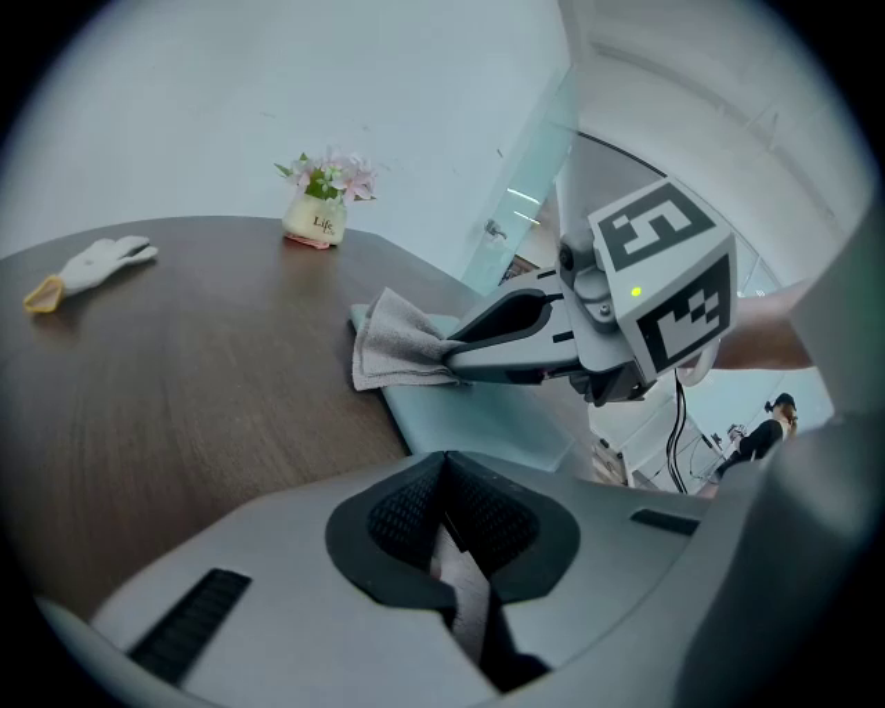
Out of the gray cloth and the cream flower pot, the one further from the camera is the cream flower pot.
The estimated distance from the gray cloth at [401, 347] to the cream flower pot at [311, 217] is 37 centimetres.
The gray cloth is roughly 8 centimetres across.
